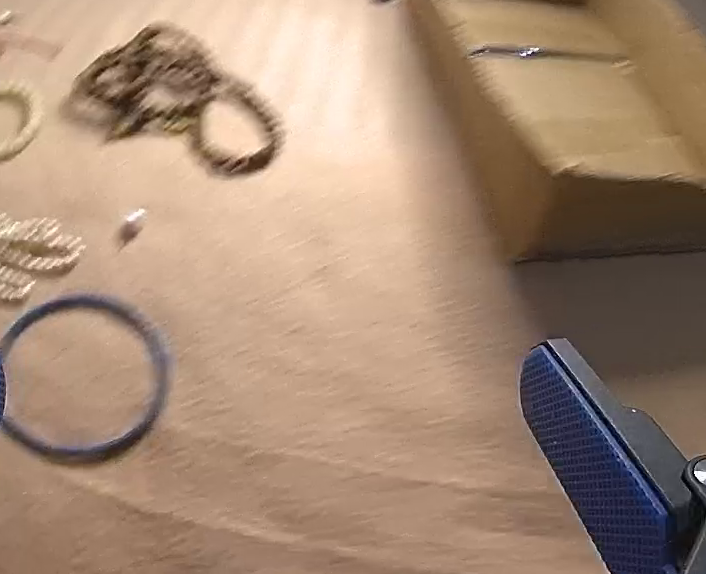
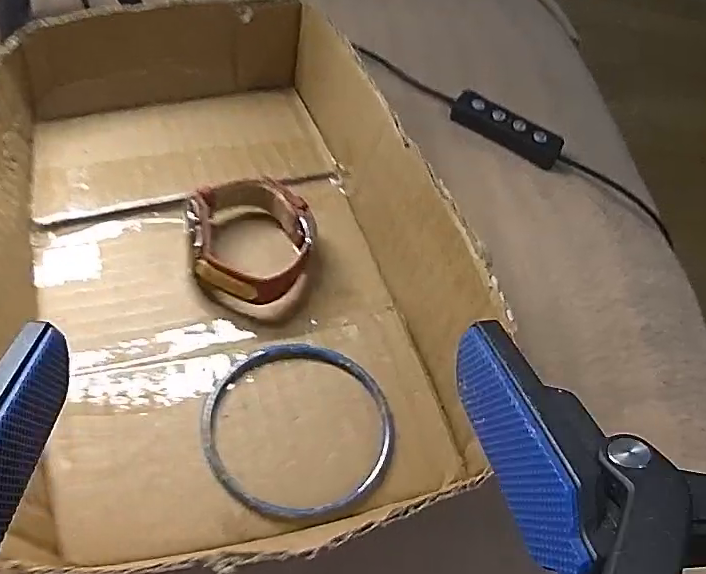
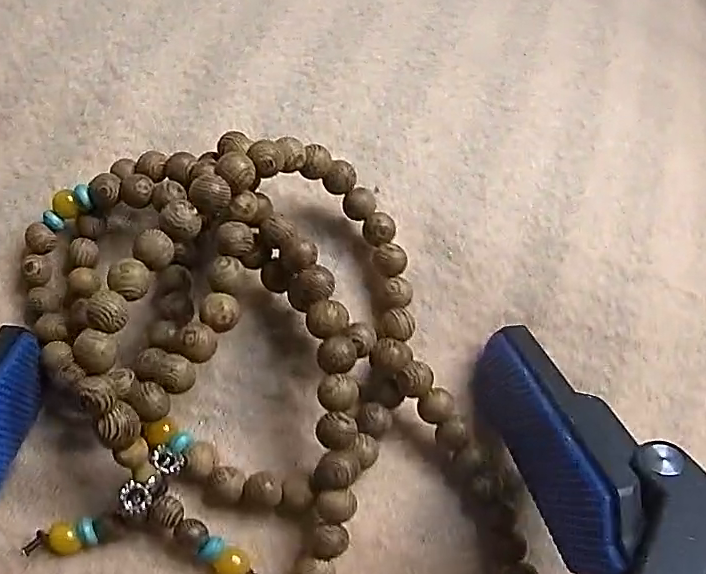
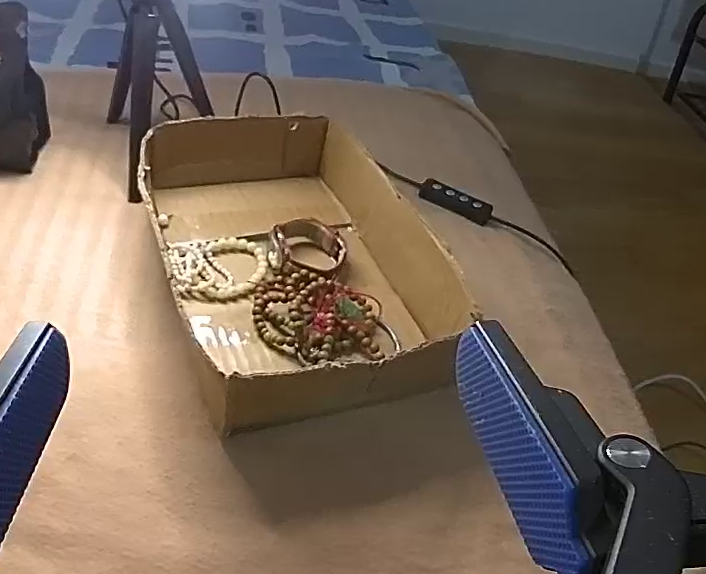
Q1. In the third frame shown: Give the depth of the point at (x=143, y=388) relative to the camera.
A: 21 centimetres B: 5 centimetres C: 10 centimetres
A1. C

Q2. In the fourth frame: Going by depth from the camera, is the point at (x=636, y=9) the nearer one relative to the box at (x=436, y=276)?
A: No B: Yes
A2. A

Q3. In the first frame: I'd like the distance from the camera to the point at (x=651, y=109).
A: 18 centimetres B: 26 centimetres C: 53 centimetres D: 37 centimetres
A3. D

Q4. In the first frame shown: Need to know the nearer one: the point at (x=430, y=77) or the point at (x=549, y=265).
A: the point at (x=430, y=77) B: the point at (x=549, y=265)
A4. B

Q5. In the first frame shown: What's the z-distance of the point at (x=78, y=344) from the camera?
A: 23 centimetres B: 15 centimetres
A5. A

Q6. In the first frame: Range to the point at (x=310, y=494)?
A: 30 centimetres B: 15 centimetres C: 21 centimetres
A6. C

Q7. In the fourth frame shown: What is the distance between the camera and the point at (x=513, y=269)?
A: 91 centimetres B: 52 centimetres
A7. B

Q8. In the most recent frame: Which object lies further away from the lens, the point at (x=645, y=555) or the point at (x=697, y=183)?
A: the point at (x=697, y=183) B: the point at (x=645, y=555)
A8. A

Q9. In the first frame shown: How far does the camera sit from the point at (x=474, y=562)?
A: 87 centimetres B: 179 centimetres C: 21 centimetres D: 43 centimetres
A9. C

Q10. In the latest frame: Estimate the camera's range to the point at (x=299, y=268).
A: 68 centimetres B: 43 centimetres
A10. B

